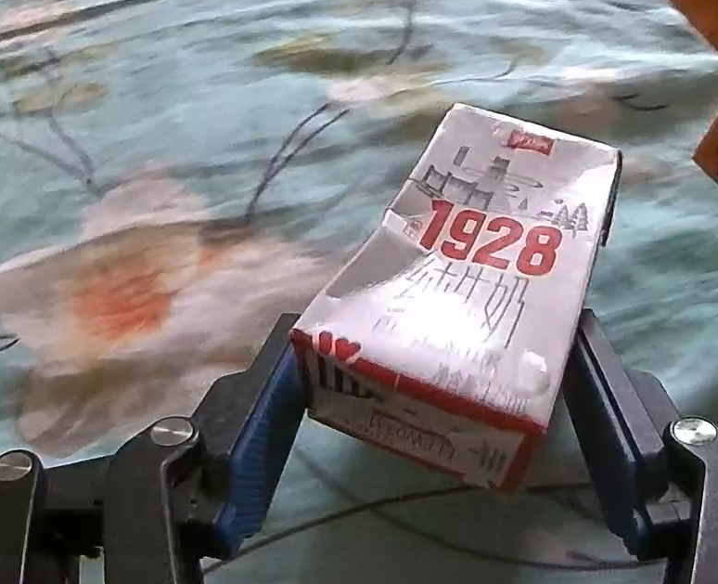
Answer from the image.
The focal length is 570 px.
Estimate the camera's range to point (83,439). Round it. 14 centimetres
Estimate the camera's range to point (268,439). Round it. 9 centimetres
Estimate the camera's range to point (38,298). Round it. 16 centimetres
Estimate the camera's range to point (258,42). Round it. 23 centimetres
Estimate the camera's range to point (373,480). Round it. 13 centimetres
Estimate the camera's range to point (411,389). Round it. 9 centimetres
